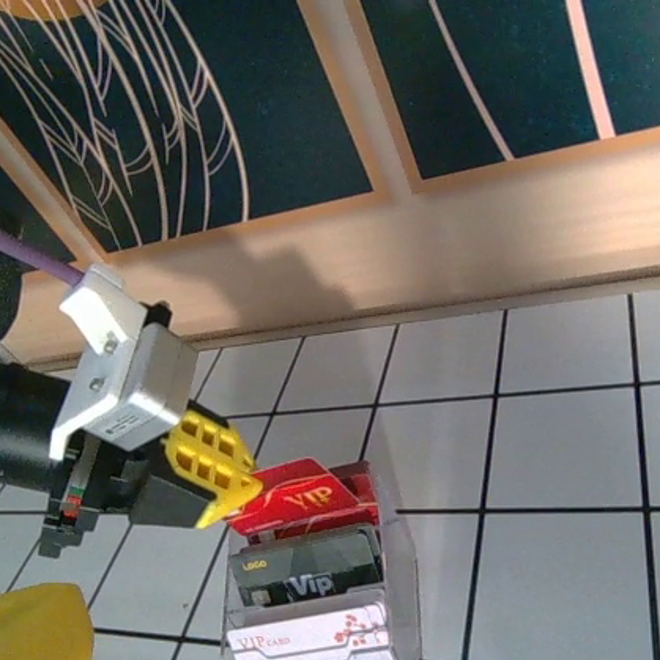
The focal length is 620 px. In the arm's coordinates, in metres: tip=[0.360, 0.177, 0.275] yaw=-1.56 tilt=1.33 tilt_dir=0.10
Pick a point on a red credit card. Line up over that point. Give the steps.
Red credit card: at (300, 492)
Where the gripper would land: below the image
Error right in the image ≈ -0.112 m
Error up in the image ≈ 0.180 m
Image right, in the arm's axes = (cos(yaw), sin(yaw)) = (cos(-1.56), sin(-1.56)) = (0.011, -1.000)
Image up, in the arm's axes = (-sin(yaw), cos(yaw)) = (1.000, 0.011)
Move = error right · image right + error up · image up = -0.112 · (0.011, -1.000) + 0.180 · (1.000, 0.011) = (0.179, 0.114) m
Goal = tip + move = (0.360, 0.177) + (0.179, 0.114) = (0.539, 0.291) m
Length of the move = √(0.179² + 0.114²) = 0.212 m
Already lined up (within 0.02 m)? 0.212 ≥ 0.02, so no
